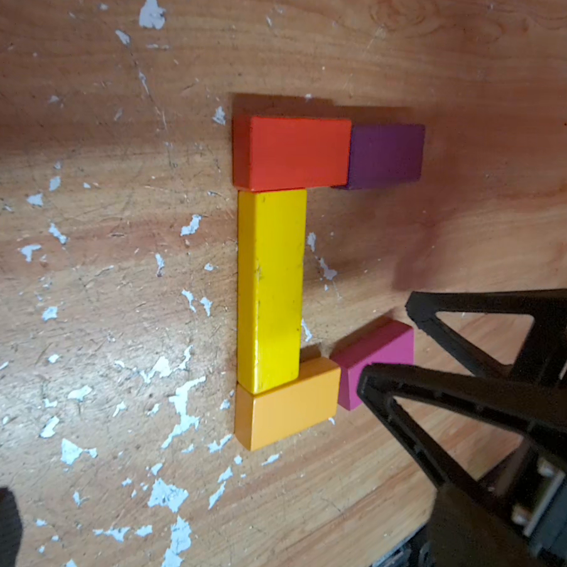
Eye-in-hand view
- teleop here, will the yellow bar @ (272, 221) fit between the pads at 1.8 centimetres open? (Y/N)
= N
- How long does the yellow bar @ (272, 221) measure from end to end (centimetres)? Roughly is fine. Number only.
= 9
- How far from the camera would you say the yellow bar @ (272, 221) is (centimetres)? Roughly is fine. Number only.
= 19
- The purple block @ (385, 147) and the orange block @ (288, 152): which one is nearer to the camera?
= orange block
